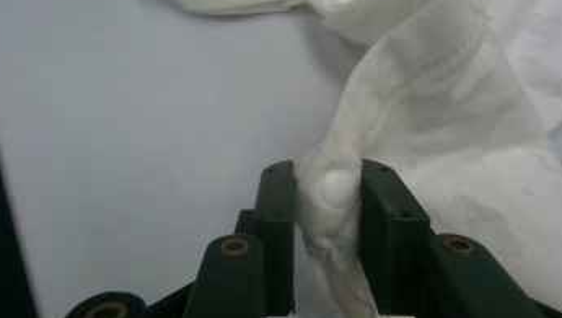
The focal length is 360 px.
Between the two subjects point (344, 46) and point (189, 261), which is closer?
point (189, 261)

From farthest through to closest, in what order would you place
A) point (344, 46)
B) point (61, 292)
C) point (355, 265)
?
1. point (344, 46)
2. point (61, 292)
3. point (355, 265)

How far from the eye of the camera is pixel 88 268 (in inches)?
5.36

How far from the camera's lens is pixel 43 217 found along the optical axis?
14.6 cm

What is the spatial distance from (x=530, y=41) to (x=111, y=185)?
20.3 cm

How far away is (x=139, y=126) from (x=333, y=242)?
0.370 ft

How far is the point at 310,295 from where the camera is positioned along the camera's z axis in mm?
126

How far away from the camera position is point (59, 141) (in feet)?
0.53

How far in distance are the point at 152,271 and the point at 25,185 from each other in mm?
70

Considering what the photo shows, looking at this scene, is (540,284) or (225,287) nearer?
(225,287)

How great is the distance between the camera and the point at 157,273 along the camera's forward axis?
134mm

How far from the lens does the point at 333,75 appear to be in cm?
16.6

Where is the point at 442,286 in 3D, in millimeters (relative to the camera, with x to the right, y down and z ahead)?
(26, 21, 56)

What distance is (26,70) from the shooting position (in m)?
0.18

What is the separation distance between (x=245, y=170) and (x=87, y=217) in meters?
0.07

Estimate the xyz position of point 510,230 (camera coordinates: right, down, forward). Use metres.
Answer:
(0.063, 0.020, 0.094)

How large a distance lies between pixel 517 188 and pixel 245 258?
84 mm

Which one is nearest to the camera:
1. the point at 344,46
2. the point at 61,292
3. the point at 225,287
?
the point at 225,287

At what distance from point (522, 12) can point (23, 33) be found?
10.12 inches

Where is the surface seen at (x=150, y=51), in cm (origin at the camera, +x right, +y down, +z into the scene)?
(-6.5, -5.4, 18.0)

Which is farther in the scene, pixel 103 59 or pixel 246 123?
pixel 103 59

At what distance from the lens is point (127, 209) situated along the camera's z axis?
0.476 ft

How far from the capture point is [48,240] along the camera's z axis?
0.14 metres
